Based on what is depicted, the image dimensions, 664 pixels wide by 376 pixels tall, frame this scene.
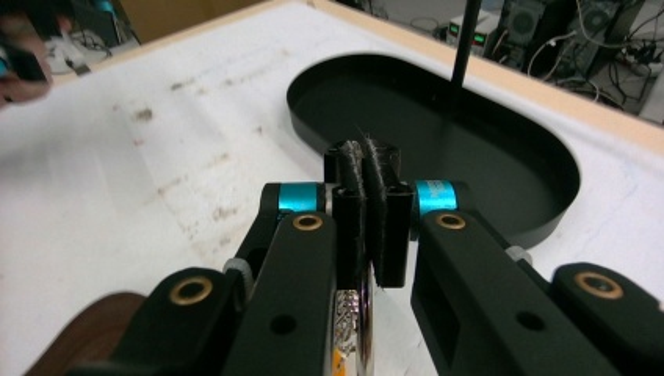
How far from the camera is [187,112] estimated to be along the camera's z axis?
1.345 feet

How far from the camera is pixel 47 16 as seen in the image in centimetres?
27.6

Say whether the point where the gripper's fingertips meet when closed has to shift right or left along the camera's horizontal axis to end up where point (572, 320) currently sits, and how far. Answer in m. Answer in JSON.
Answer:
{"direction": "right", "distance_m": 0.032}

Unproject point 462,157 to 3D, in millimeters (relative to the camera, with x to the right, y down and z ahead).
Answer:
(123, -28, 319)

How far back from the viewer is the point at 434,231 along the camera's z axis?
0.07 meters

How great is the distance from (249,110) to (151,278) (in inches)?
8.55

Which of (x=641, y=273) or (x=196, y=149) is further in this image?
(x=196, y=149)

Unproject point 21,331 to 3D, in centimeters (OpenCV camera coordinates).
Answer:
(-22.1, 10.2, 24.1)

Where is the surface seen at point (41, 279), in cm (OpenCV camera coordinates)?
(-23.0, 7.3, 26.8)

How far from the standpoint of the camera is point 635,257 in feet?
0.79

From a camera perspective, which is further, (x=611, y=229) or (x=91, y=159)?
(x=91, y=159)

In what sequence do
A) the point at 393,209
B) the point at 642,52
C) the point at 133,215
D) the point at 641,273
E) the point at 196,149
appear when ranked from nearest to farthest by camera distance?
the point at 393,209 → the point at 641,273 → the point at 133,215 → the point at 196,149 → the point at 642,52

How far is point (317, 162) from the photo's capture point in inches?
13.07

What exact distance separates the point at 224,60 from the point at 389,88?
248 millimetres

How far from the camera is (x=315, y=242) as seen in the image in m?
0.07

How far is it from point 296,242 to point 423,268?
0.03 metres

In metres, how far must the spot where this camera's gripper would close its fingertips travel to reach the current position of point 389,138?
0.24

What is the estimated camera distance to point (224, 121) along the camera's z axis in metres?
0.39

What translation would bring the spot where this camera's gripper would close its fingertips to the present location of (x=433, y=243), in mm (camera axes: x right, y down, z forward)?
(12, 5, -41)

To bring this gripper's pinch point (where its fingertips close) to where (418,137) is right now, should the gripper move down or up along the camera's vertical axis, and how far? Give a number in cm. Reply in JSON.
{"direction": "up", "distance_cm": 5.7}

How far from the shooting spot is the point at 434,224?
0.243ft

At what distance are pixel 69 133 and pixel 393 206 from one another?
461 millimetres

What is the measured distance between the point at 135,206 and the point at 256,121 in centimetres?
15.1

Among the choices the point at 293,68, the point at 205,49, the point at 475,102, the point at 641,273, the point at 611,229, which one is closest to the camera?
the point at 641,273

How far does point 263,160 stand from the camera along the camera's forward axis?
0.34 meters

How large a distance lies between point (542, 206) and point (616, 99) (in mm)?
1513

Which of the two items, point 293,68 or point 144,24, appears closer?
point 293,68
